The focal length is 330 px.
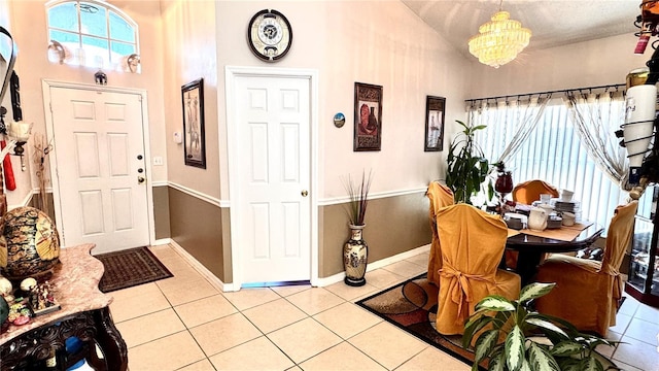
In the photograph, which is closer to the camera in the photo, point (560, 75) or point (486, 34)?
point (486, 34)

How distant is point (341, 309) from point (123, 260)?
2.78 meters

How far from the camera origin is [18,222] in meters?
1.19

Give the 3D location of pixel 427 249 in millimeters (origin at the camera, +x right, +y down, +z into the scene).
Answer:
(1331, 871, 4426)

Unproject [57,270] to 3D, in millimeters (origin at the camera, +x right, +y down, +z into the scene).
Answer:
(-1176, 367, 1412)

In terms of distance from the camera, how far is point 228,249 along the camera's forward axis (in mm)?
3119

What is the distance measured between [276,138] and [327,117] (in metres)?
0.54

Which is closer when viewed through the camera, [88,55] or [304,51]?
[304,51]

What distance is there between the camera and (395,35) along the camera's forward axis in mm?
3660

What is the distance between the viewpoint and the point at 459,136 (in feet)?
15.7

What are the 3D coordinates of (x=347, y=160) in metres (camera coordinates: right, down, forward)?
(0.19, -0.26, 3.39)

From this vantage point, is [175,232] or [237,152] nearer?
[237,152]

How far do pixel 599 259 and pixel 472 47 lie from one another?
8.38 ft

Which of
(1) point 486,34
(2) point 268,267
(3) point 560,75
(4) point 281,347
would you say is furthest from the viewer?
(3) point 560,75

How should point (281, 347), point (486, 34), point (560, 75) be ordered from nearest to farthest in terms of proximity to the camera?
point (281, 347) < point (486, 34) < point (560, 75)

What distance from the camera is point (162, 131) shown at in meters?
4.36

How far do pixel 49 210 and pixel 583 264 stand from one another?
17.3ft

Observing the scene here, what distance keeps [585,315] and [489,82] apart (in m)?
3.20

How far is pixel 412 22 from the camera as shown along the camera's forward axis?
3.81 metres

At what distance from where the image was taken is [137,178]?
13.9 ft

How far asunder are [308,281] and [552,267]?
2140mm

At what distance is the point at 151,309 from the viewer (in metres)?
2.81

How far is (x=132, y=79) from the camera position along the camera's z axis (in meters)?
4.07
